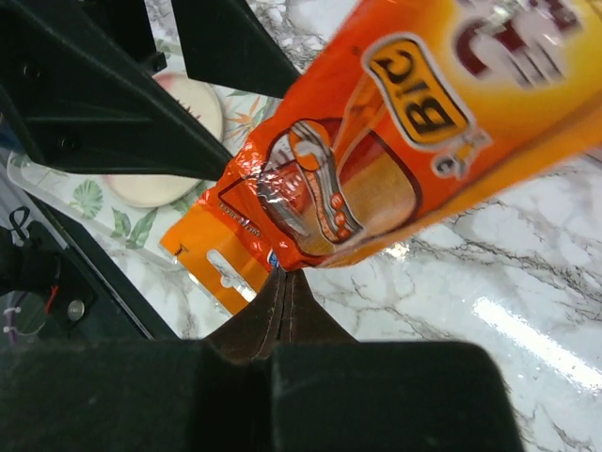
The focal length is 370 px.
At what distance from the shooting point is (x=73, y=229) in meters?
0.571

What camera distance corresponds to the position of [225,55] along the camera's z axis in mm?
199

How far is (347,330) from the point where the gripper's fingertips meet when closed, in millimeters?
275

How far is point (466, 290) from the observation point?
37.3cm

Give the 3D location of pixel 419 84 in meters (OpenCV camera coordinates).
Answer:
(0.028, -0.034, 0.088)

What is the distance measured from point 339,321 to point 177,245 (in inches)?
11.72

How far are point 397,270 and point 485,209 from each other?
0.111 m

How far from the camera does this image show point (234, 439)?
0.162 feet

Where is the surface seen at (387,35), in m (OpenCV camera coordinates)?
(0.021, -0.047, 0.090)

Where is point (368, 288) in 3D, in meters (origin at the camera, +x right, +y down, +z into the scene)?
(0.071, 0.066, 0.405)

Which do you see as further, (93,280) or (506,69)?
(93,280)

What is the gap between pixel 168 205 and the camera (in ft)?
1.682

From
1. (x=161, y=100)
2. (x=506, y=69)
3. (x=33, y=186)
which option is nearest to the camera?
(x=506, y=69)

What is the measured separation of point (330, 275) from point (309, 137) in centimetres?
32.2

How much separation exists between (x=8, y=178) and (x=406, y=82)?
2.591 feet

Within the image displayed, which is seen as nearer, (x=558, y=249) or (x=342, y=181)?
(x=342, y=181)

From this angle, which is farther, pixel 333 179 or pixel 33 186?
pixel 33 186

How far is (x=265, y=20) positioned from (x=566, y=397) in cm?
58.0

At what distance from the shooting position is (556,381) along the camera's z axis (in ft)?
1.087

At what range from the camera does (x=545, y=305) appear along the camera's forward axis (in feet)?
1.139

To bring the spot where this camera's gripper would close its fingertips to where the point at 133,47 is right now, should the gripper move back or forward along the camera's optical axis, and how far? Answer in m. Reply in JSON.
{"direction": "forward", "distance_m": 0.051}

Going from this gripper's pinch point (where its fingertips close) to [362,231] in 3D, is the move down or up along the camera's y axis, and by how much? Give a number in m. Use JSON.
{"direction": "up", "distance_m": 0.019}

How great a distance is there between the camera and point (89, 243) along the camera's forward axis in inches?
21.83

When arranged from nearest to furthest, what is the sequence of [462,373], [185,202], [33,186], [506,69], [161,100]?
1. [462,373]
2. [506,69]
3. [161,100]
4. [185,202]
5. [33,186]

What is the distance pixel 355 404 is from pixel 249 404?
2.6 centimetres

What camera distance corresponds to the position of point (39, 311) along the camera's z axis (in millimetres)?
554

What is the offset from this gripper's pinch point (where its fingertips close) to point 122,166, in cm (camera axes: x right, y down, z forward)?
(-7.0, -4.6, 0.6)
